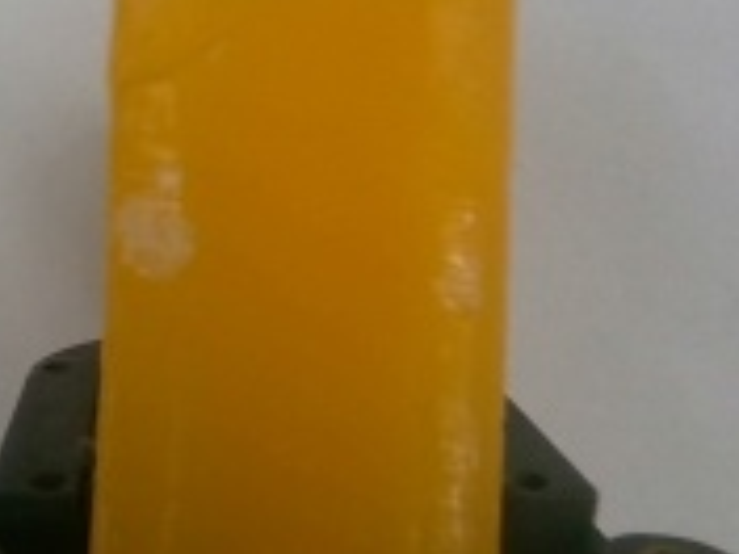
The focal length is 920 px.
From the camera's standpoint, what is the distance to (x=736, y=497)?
5.45 inches

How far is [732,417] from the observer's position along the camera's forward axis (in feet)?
0.457

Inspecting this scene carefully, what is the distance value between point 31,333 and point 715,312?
96mm

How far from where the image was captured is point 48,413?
8.7 cm

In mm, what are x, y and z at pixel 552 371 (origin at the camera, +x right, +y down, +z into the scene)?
(25, 13, 135)

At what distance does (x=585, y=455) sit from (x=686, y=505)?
0.052ft

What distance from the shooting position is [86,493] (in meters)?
0.075

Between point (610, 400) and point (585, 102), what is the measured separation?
0.042m

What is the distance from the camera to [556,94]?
0.138 metres

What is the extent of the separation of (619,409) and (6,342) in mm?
86

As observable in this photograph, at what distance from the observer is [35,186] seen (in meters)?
0.123

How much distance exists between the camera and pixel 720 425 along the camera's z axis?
0.139 meters

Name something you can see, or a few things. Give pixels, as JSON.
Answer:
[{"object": "translucent orange rectangular bar", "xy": [304, 367]}]

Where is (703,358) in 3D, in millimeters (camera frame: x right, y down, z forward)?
(45, 12, 139)

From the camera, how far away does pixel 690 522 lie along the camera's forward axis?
0.137 meters
